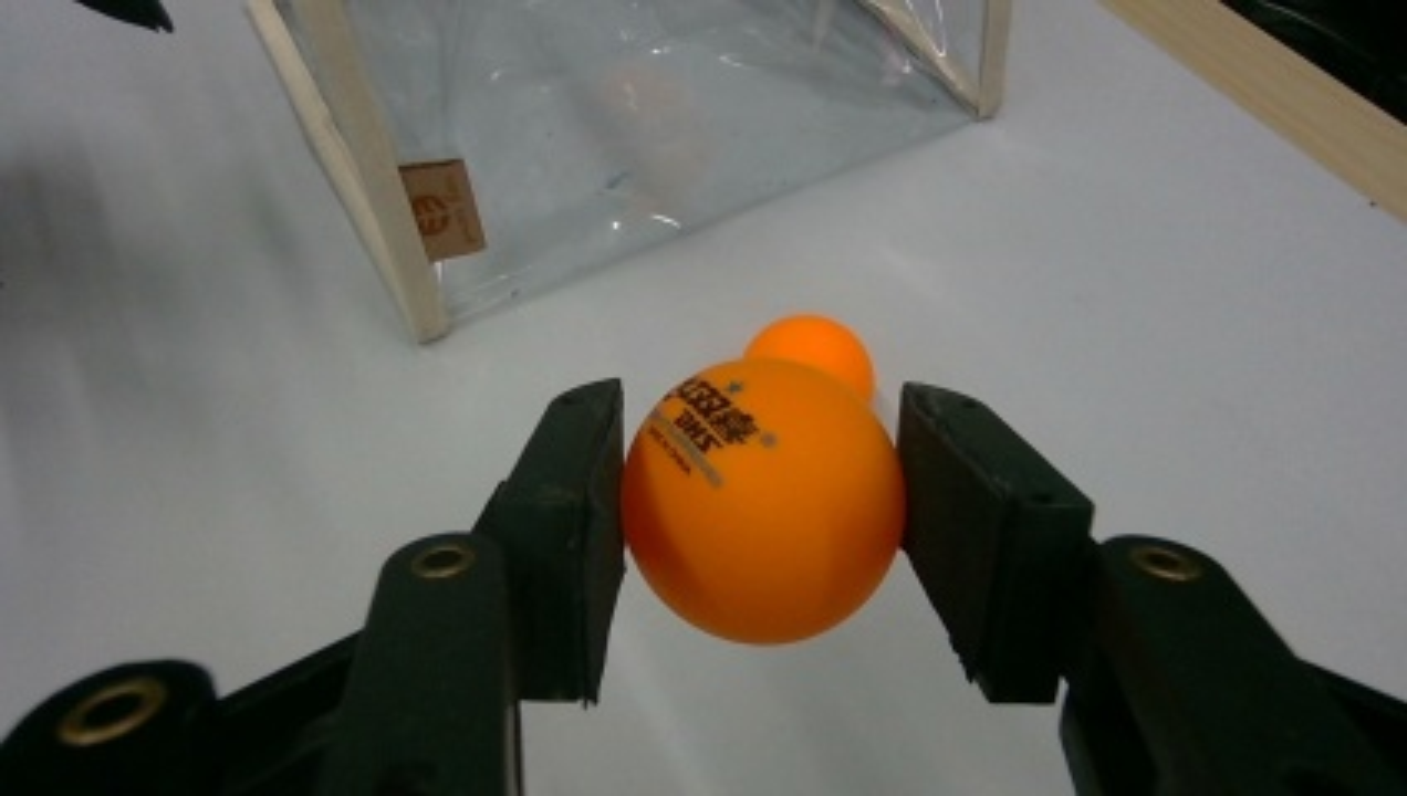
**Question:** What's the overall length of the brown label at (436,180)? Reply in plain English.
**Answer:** From one end to the other, the brown label at (436,180) is roughly 28 millimetres.

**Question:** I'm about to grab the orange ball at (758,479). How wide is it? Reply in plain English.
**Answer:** The orange ball at (758,479) measures 32 millimetres across.

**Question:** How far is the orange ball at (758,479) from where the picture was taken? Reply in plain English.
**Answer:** The orange ball at (758,479) is at a depth of 71 millimetres.

